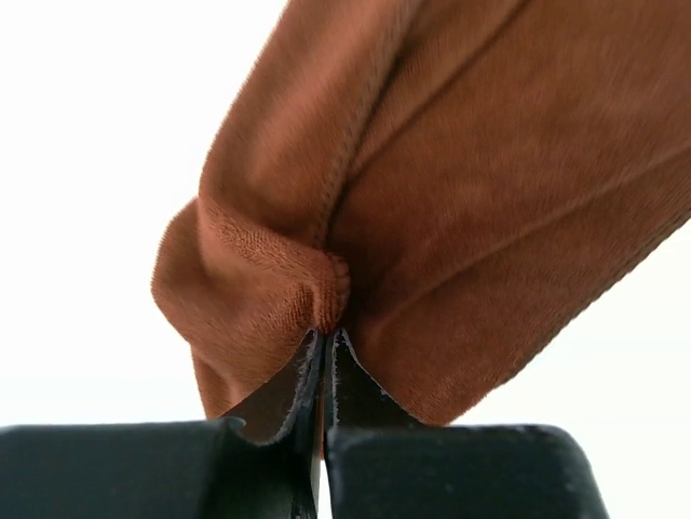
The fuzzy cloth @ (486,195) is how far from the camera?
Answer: Approx. 14.0cm.
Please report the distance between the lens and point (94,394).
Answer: Approx. 26.4cm.
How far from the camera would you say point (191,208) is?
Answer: Approx. 16.7cm.
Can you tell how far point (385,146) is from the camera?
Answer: Approx. 14.2cm.
